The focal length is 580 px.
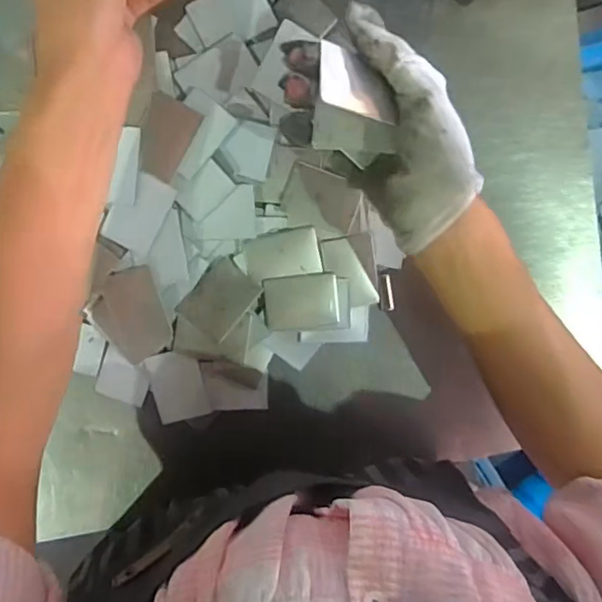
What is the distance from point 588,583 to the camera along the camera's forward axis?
26.9cm

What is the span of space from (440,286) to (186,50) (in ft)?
0.702

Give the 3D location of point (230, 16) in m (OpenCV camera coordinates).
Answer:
(-0.044, -0.178, 0.365)

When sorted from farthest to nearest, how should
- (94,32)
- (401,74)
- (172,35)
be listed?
(172,35) > (401,74) > (94,32)

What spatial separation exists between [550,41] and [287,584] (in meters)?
0.367

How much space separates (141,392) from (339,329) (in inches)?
5.51

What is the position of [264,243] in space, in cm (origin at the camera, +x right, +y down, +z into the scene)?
(-2.4, -3.8, 38.0)

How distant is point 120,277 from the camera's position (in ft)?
1.237

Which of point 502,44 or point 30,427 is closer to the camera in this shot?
point 30,427

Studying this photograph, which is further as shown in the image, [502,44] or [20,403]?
[502,44]

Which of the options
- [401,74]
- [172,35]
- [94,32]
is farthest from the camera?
[172,35]

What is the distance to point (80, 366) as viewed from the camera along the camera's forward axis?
386mm

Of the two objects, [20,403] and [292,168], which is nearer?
[20,403]

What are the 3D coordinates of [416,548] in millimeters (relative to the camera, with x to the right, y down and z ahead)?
(47, 101, 236)

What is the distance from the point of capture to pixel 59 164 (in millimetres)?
267

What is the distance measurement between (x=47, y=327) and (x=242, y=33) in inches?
8.55

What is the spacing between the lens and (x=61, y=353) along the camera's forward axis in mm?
287

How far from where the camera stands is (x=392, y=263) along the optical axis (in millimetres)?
394

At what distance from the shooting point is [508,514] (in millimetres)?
330

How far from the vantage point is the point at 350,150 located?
12.97 inches

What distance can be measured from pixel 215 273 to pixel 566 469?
0.244 metres

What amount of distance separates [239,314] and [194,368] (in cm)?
4.8

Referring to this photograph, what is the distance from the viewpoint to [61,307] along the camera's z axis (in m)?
0.282
